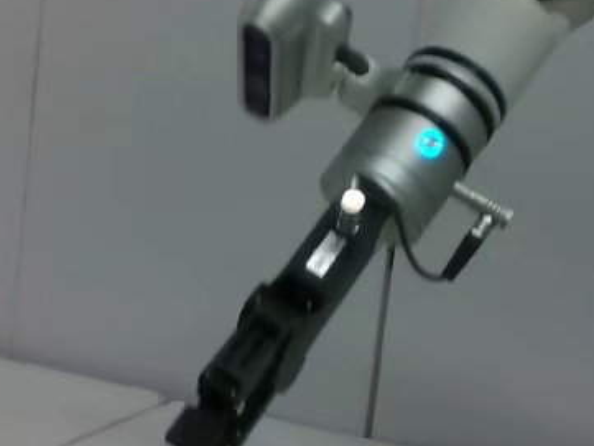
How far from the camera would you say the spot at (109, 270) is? Close to 89.4 cm.
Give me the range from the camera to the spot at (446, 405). Somewhere near 80.5 cm.
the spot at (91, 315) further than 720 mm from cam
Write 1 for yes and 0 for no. 1
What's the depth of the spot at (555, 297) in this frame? I'd say 76.9 cm.
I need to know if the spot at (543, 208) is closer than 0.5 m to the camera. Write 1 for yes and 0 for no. 0
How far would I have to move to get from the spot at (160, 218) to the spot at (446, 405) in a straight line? They're about 28.7 cm apart.
